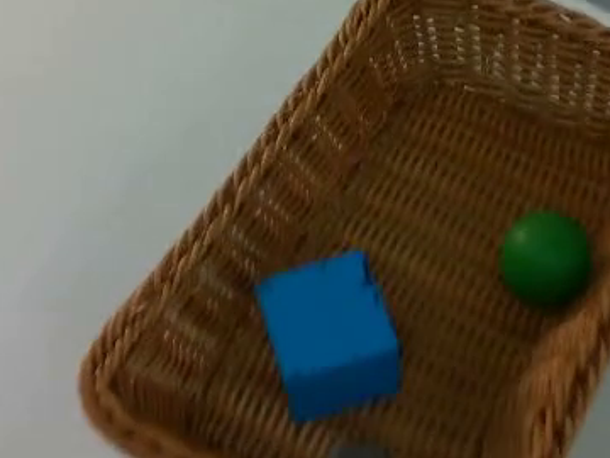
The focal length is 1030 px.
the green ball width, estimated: 1.6 inches
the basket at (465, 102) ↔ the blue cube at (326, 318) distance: 7.1 inches
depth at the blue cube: 16.9 inches
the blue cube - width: 1.9 inches
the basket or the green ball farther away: the basket
